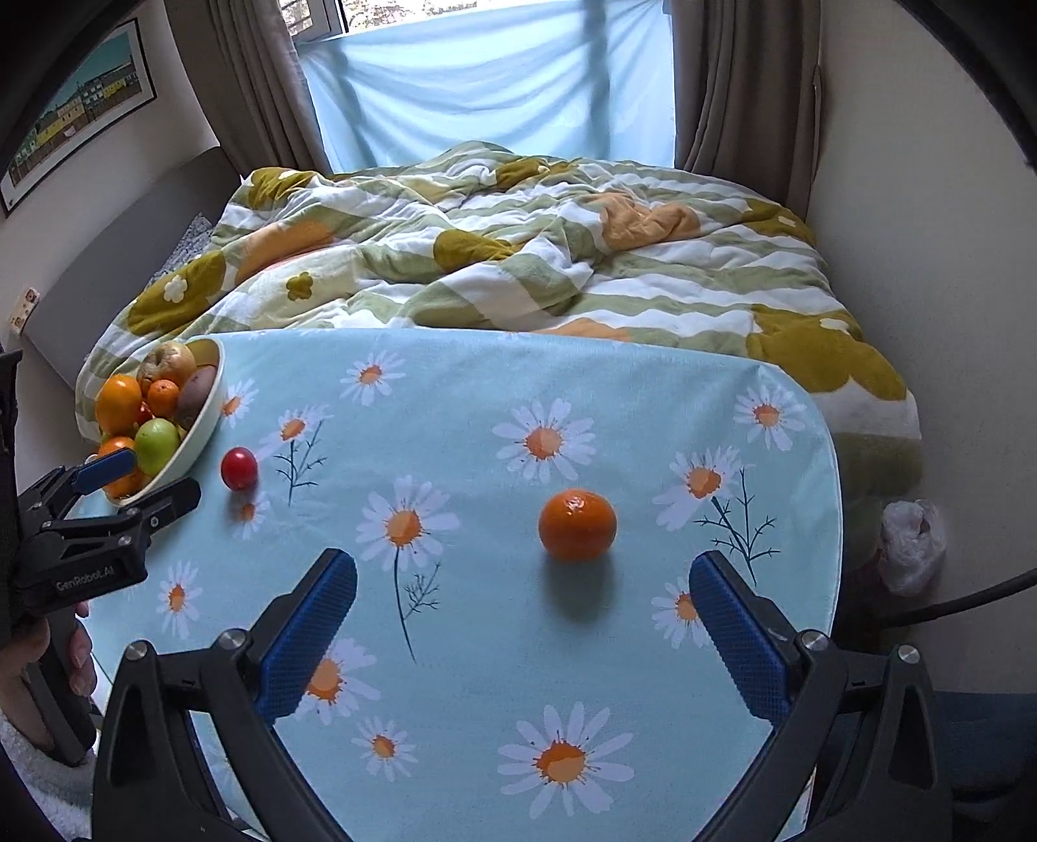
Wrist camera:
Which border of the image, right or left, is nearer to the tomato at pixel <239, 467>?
left

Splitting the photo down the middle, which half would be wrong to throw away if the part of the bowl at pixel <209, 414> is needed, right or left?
left

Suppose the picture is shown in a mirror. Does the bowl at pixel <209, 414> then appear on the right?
yes

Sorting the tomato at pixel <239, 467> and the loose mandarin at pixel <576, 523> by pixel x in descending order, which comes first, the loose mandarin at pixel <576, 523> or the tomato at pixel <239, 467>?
the loose mandarin

